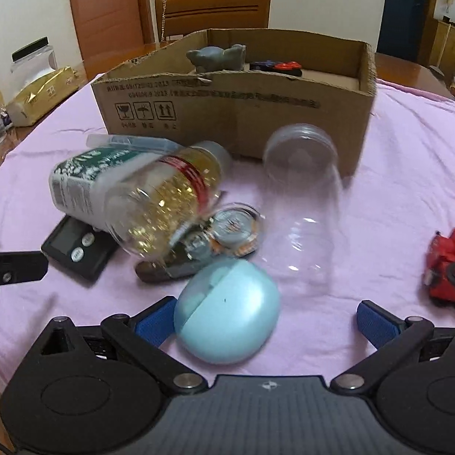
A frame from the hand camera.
> If the photo were flipped upside down, which of the grey toy animal located at (x=220, y=57) or the flat round packet located at (x=235, y=226) would end up nearer the top edge? Answer in JSON.
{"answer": "the flat round packet"}
> Turn the image a quarter turn anticlockwise: which of the grey toy animal located at (x=220, y=57) or the flat round packet located at (x=235, y=226) is then nearer the left-hand edge? Answer in JSON.
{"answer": "the grey toy animal"}
